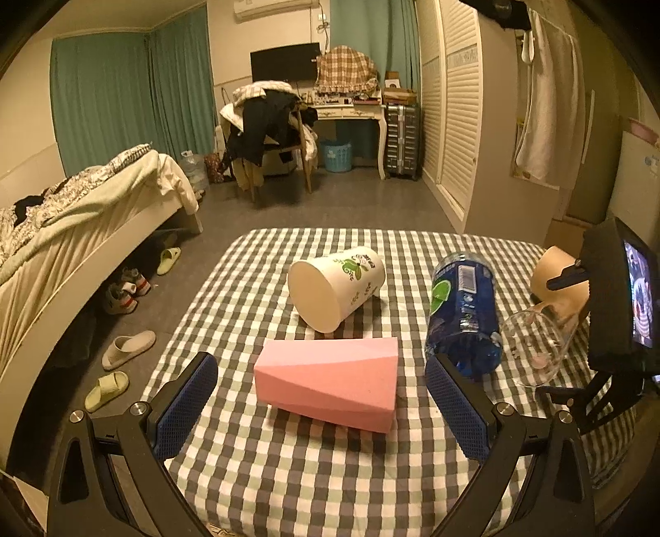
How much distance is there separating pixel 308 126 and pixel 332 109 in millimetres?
432

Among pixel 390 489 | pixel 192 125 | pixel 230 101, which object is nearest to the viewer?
pixel 390 489

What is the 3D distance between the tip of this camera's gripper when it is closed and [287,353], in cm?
4.7

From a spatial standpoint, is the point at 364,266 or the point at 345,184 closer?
the point at 364,266

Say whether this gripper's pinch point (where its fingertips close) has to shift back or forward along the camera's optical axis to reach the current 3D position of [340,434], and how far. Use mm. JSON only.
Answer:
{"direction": "forward", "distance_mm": 34}

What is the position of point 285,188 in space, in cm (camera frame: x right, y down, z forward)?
(-31.0, -81.9, 211.2)

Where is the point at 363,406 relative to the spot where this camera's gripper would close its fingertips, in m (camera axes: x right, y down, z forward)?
(0.026, 0.038, 0.005)

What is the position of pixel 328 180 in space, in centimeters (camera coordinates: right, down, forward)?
(7.3, -94.0, 221.2)

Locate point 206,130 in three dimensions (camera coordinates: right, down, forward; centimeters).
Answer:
(-142.7, -190.9, 254.4)

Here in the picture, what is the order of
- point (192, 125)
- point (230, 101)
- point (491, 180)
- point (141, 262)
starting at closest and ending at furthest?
point (491, 180) → point (141, 262) → point (230, 101) → point (192, 125)

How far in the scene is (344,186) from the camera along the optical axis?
81.70 inches

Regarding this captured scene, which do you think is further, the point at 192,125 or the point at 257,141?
the point at 192,125

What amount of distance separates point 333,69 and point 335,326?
2.62 m

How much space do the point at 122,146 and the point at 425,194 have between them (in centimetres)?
336.4

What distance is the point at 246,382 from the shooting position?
8.02 inches

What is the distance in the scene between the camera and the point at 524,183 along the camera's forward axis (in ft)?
3.11

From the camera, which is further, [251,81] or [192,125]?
[192,125]

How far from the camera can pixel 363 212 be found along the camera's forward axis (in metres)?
1.67

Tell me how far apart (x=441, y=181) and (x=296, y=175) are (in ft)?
4.52

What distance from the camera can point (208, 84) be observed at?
7.030ft

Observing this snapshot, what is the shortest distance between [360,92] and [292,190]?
3.846 feet

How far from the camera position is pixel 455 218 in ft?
4.54

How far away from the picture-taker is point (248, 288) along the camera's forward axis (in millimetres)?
299

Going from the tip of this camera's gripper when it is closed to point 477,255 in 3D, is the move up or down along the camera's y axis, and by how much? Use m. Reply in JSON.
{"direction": "up", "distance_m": 0.063}

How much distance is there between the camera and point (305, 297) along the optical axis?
0.24 meters

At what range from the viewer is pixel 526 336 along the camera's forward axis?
213 millimetres

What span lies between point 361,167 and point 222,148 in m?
1.60
